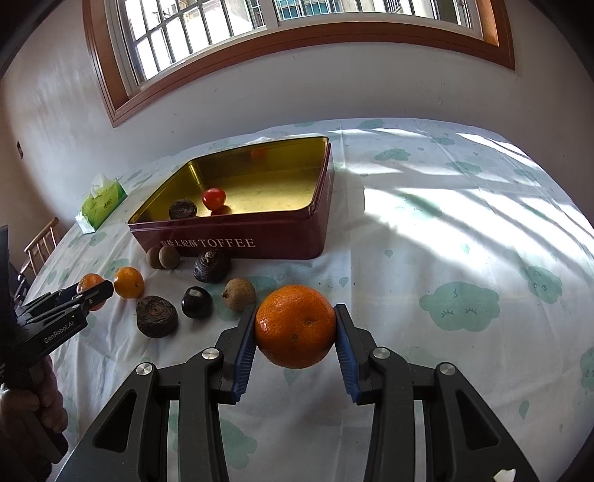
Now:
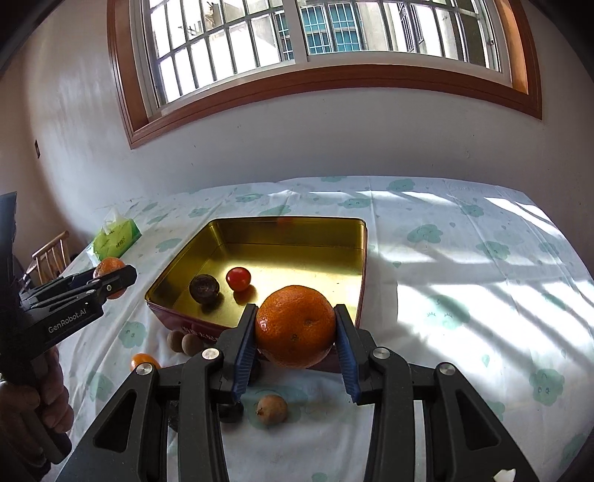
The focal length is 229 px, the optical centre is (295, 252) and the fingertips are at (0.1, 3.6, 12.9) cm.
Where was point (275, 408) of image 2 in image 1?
[241, 288]
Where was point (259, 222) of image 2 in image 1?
[234, 156]
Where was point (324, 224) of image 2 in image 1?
[293, 149]
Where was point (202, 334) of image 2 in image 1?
[177, 242]
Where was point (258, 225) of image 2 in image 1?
[234, 160]
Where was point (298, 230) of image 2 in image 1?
[270, 158]
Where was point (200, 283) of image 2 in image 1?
[178, 206]
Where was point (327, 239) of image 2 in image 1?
[296, 162]
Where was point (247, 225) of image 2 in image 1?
[224, 161]
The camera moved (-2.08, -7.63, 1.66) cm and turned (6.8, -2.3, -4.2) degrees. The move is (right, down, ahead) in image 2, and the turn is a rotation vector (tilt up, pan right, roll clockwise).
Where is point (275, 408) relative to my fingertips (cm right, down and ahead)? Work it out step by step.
Match in image 1: (241, 288)
Lens distortion: too large to triangulate
Depth ≈ 14.4 cm
Right of the camera ≈ -1.5 cm
Down from the camera ≈ 11.8 cm
Offset = (right, down, depth) − fingertips = (-1.5, 11.8, 14.4) − (0.1, 3.6, 12.9) = (-1.6, 8.2, 1.5) cm
If I closed now, would that point be between the fingertips? no
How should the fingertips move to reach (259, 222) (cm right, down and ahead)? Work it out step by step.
Match in image 1: (234, 156)
Lens distortion: too large to triangulate
Depth ≈ 32.5 cm
Right of the camera = (x − centre x) × depth ÷ focal length = (259 − 295) × 32.5 ÷ 229 = -5.1 cm
Down from the camera = (y − centre y) × depth ÷ focal length = (222 − 252) × 32.5 ÷ 229 = -4.3 cm
Offset = (right, down, depth) − fingertips = (-5.1, -4.3, 32.5) − (0.1, 3.6, 12.9) = (-5.2, -7.9, 19.6) cm
If I closed now, would that point be between the fingertips? no
